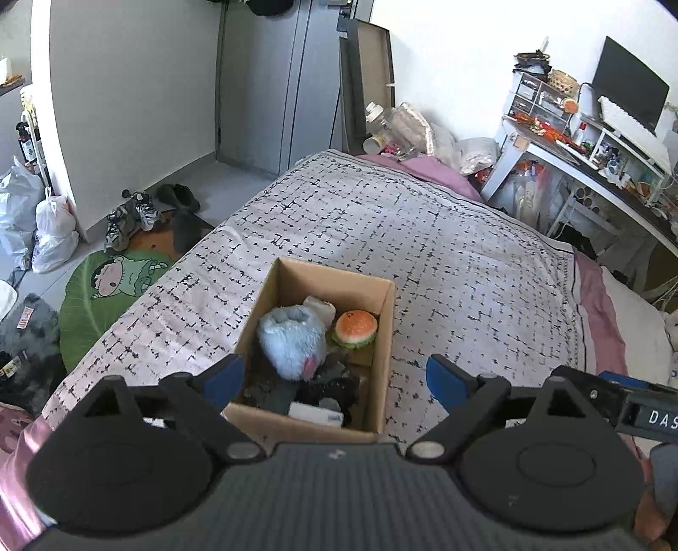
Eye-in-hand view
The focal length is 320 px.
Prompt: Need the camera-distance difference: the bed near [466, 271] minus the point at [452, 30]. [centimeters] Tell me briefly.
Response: Just about -27.8 cm.

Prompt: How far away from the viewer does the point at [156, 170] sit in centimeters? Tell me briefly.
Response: About 131.5 cm.

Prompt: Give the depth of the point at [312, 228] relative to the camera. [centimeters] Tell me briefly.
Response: 59.7 cm.

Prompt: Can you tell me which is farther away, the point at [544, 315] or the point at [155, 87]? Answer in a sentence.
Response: That's the point at [155, 87].

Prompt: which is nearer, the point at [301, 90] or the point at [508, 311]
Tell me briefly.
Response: the point at [508, 311]

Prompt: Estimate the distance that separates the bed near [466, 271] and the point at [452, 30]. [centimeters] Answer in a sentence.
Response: That's roughly 98.9 cm.

